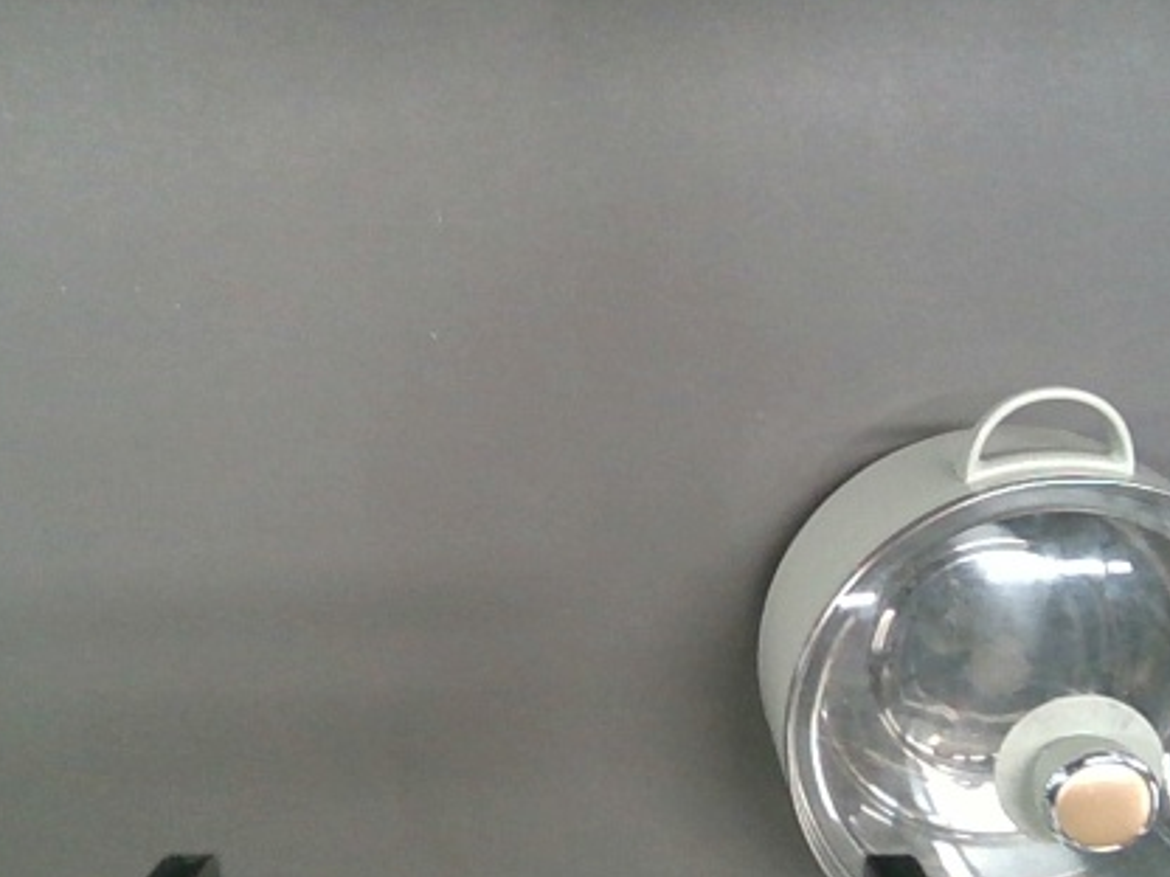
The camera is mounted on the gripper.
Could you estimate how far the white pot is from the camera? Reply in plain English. Around 511 mm.
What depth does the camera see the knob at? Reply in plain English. The depth is 425 mm.
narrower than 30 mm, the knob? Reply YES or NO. NO
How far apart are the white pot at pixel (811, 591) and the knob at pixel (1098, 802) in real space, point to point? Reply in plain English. I'd say 150 mm.
